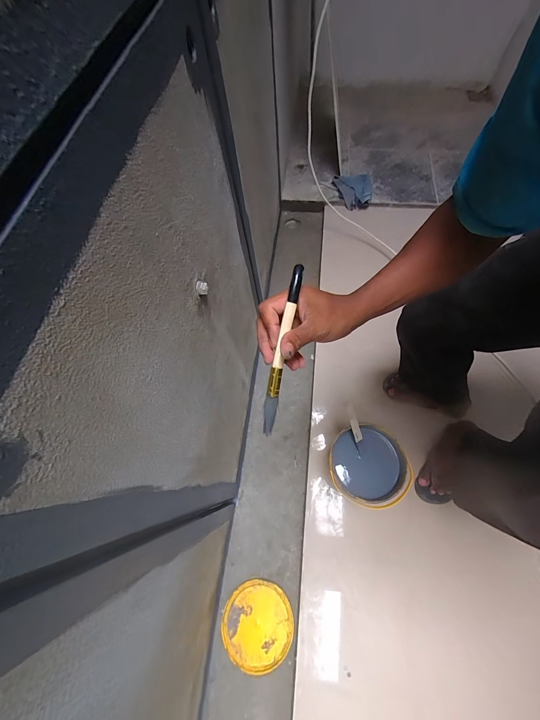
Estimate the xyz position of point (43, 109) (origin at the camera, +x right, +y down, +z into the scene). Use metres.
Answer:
(-0.138, -0.155, 0.175)

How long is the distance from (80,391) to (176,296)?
0.18 meters

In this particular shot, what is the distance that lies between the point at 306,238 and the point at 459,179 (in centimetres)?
102.6

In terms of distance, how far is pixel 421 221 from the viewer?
1.24 m

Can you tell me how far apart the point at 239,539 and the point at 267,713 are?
14.13 inches

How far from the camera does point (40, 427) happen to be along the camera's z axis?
20.5cm

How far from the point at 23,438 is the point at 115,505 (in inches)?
5.50

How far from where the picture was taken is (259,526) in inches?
34.86

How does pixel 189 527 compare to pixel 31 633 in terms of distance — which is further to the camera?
pixel 189 527

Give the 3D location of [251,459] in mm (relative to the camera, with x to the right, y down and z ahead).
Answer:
(-55, 316, 945)

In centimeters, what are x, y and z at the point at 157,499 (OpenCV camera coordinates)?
(-14.7, 18.2, 39.4)

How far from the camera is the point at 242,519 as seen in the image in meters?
0.89

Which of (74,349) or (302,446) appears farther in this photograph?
(302,446)

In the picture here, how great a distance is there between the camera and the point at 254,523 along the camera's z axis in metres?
0.89

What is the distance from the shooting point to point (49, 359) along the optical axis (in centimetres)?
20.6

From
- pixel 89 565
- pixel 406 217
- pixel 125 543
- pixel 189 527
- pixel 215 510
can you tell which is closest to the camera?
pixel 89 565

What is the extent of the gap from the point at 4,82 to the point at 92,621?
0.41 m

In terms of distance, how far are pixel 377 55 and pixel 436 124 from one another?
479mm

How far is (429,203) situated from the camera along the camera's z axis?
3.950 ft

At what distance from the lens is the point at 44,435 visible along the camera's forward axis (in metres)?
0.21

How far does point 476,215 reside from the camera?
0.933 feet

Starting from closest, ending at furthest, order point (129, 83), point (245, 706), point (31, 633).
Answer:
point (31, 633) → point (129, 83) → point (245, 706)

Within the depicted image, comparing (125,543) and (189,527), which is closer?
(125,543)
